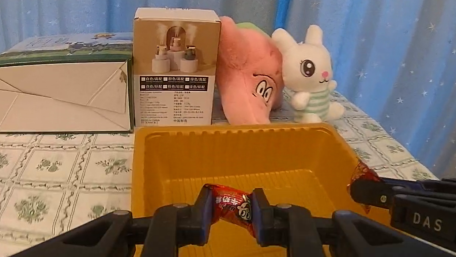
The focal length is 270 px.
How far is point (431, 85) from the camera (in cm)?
69.6
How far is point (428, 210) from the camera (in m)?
0.111
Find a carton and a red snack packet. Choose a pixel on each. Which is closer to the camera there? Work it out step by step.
Carton: pixel (174, 41), depth ~ 38.9 cm
Red snack packet: pixel (231, 202), depth ~ 13.6 cm
Compare the depths: 13.6 < 38.9
Closer to the camera: red snack packet
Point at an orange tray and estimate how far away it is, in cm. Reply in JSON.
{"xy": [300, 164], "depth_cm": 38.6}
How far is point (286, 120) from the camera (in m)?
0.522
